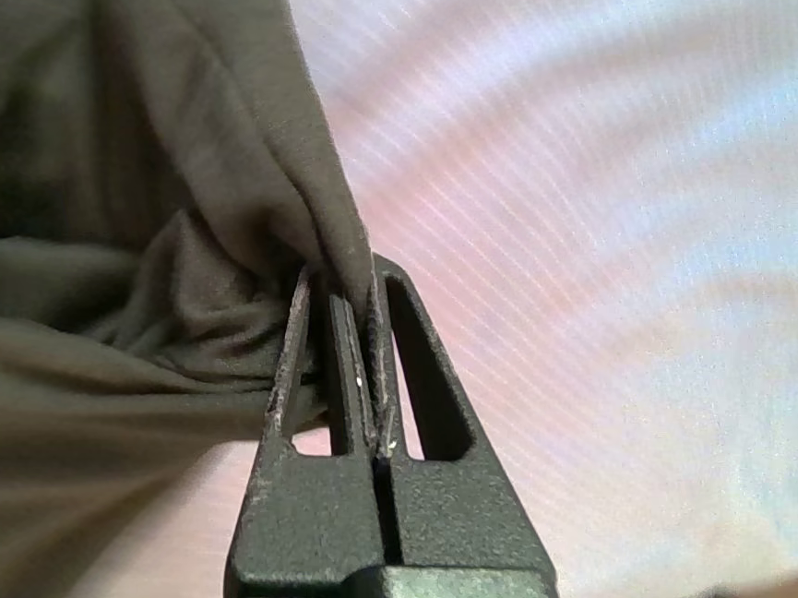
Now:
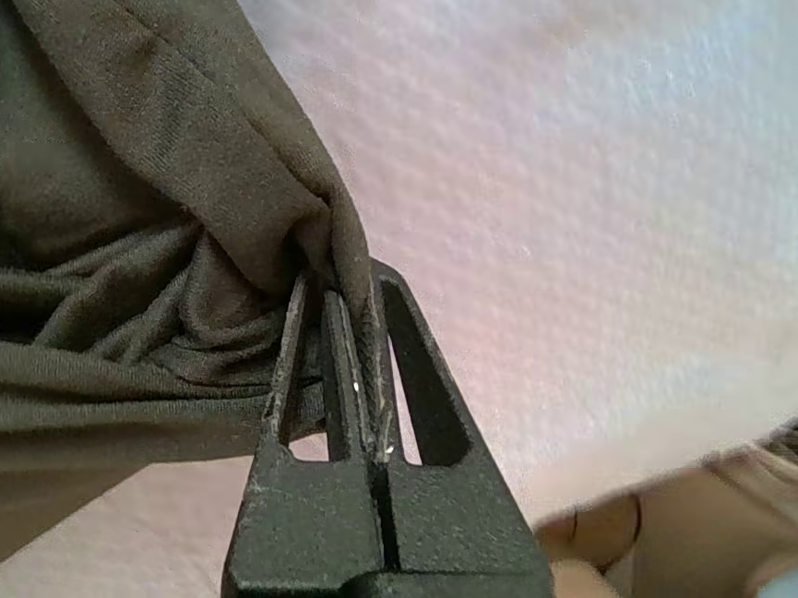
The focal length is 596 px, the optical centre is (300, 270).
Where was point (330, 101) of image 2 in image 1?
[536, 366]
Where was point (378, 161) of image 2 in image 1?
[549, 400]
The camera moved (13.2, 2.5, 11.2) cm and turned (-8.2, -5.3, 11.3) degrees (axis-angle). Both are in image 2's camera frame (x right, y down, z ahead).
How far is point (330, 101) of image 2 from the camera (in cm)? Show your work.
In image 1: (536, 366)
Lens distortion: small
Corrected for the turn = (536, 366) rotated by (8.2, 5.3, -11.3) degrees = (607, 227)
Parallax in x = 607 − 330 = 277 px
Pixels from centre = 607 − 300 = 307 px
Depth = (focal length × move right − pixels from centre × move ahead) ÷ parallax = (596 × 13.2 − 307 × 11.2) ÷ 277 = (7867.2 − 3438.4) ÷ 277 = 4428.8 ÷ 277 = 16.0 cm
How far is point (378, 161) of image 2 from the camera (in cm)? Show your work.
In image 1: (549, 400)
Lens distortion: small
Corrected for the turn = (549, 400) rotated by (8.2, 5.3, -11.3) degrees = (625, 259)
Parallax in x = 625 − 378 = 247 px
Pixels from centre = 625 − 300 = 325 px
Depth = (focal length × move right − pixels from centre × move ahead) ÷ parallax = (596 × 13.2 − 325 × 11.2) ÷ 247 = (7867.2 − 3640) ÷ 247 = 4227.2 ÷ 247 = 17.1 cm
